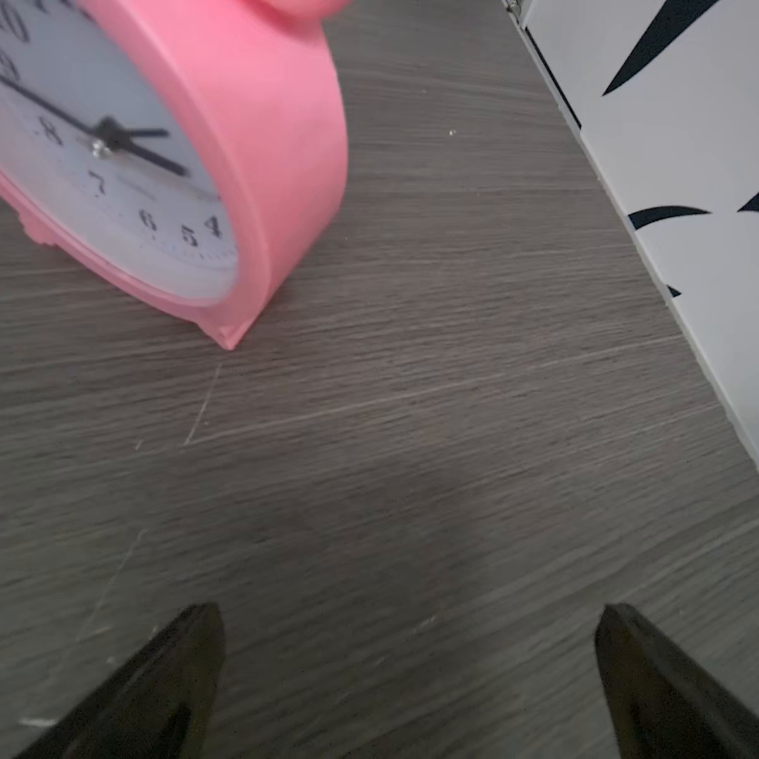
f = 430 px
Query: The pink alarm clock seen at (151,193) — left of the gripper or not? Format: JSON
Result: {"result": true}
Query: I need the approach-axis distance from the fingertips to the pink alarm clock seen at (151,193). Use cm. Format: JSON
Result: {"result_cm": 5.9}
